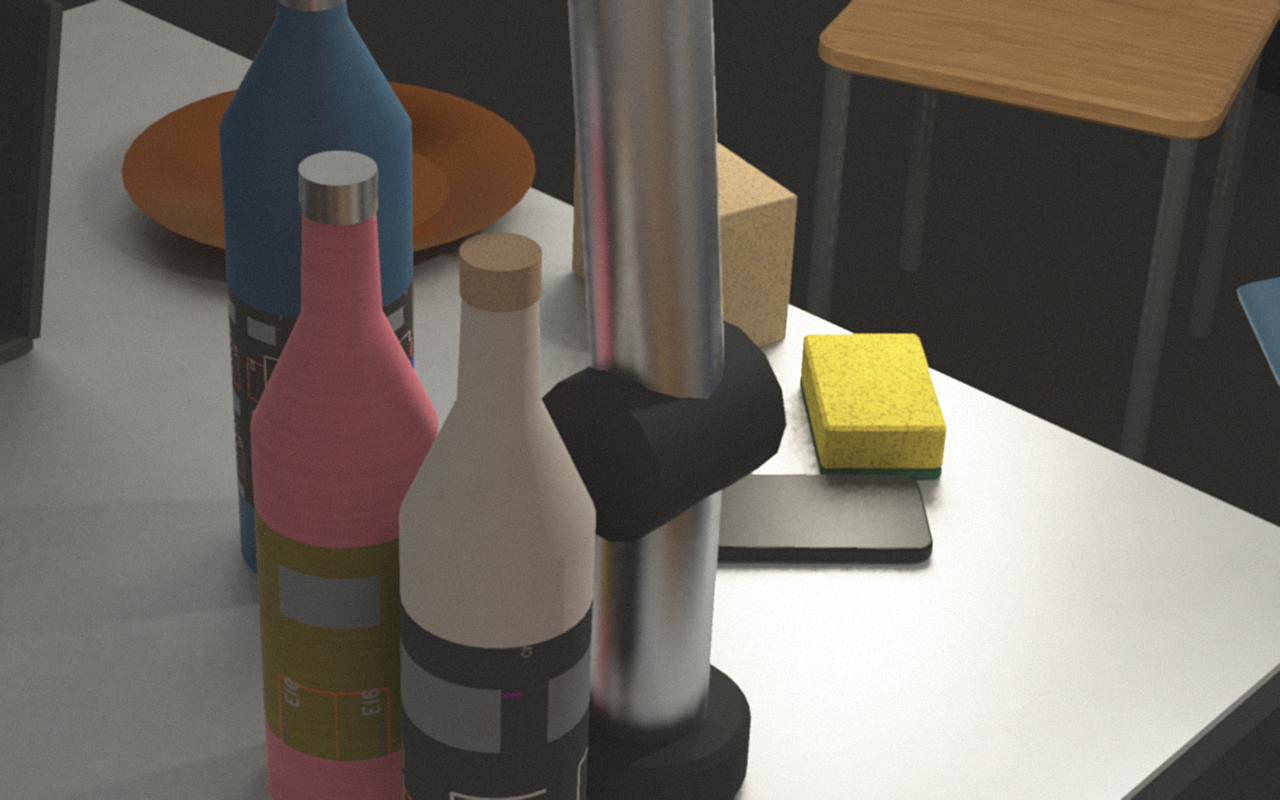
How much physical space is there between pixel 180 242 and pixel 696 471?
0.63 m

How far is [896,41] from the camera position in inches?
106.95

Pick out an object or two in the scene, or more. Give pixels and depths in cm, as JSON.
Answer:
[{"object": "phone", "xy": [824, 518], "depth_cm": 129.8}, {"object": "bottle", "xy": [496, 564], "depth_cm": 94.0}]

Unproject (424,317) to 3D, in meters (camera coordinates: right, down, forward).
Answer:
(-0.127, -0.048, 1.477)

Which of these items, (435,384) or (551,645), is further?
(435,384)

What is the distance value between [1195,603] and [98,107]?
0.84 metres

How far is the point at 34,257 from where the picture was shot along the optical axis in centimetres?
139.8

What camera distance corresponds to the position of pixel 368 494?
1001 millimetres

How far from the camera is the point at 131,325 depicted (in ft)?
4.78

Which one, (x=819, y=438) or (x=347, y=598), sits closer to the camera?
(x=347, y=598)

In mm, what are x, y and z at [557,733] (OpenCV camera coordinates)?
(-33, 132, 993)

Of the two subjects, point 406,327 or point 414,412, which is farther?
point 406,327

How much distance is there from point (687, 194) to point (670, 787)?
27.1 cm

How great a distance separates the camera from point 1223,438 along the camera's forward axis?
9.587 feet

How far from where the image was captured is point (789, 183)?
3448 mm

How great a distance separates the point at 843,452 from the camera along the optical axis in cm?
133.6

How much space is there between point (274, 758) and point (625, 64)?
1.157ft

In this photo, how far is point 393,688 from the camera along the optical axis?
105.7 cm
